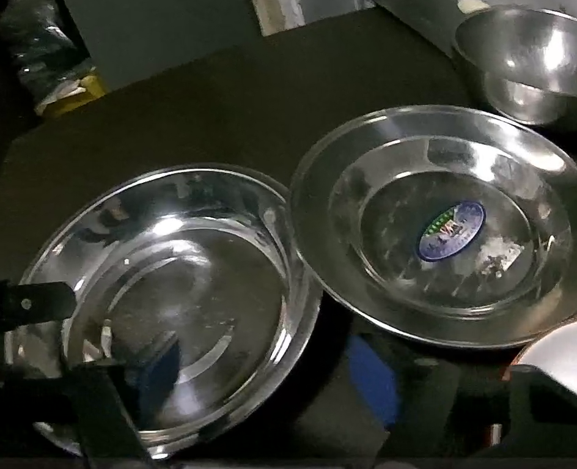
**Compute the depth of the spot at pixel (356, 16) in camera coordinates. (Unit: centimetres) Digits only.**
40.7

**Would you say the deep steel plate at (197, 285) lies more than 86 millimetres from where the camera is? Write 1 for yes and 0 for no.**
1

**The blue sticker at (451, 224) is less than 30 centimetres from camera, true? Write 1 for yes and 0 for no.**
1

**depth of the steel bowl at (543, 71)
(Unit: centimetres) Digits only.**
26.3

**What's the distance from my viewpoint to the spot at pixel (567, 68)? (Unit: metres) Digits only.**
0.252

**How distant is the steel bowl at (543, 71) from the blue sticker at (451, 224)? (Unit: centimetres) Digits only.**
14.8

